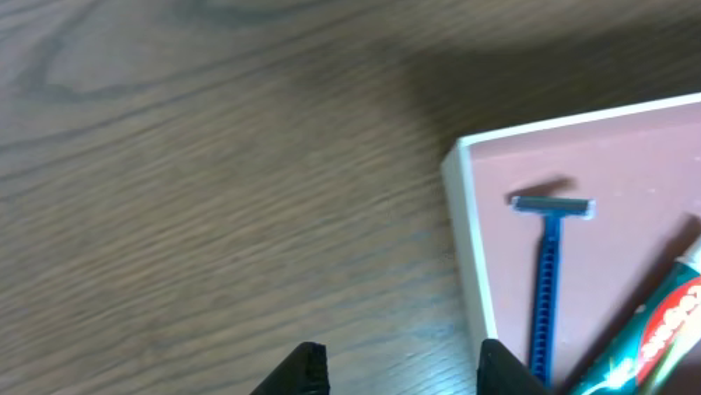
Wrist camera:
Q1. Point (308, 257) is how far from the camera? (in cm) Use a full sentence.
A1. In this image, the depth of point (308, 257) is roughly 28 cm.

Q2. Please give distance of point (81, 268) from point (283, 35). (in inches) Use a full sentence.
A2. In the real scene, point (81, 268) and point (283, 35) are separated by 8 in, point to point.

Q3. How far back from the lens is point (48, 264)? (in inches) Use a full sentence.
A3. The estimated depth of point (48, 264) from the camera is 12 in.

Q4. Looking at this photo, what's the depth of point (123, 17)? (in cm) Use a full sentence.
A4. Looking through the camera, point (123, 17) is about 30 cm away.

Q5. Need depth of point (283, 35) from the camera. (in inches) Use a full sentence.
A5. Along the camera's viewing axis, point (283, 35) is 11 in out.

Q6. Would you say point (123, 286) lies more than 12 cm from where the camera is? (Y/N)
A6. Y

